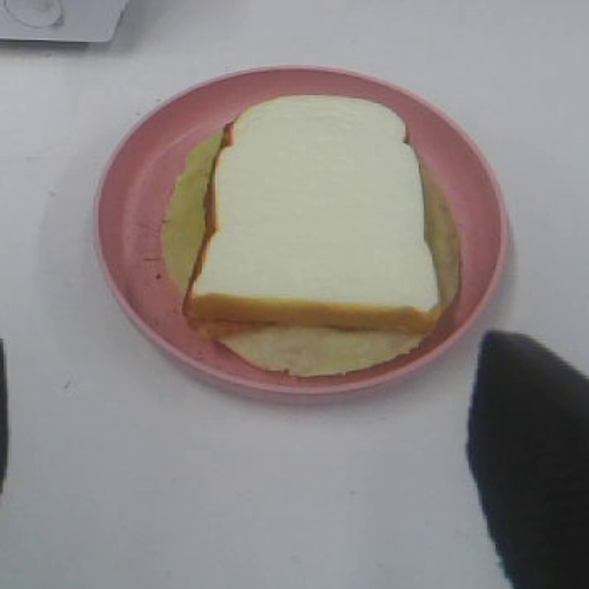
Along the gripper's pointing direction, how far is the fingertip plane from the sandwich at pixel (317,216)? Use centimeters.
around 26.1 cm
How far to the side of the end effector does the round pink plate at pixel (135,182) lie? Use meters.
left 0.050 m
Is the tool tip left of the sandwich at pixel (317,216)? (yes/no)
yes
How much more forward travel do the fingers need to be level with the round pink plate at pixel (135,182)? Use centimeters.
around 32.9 cm
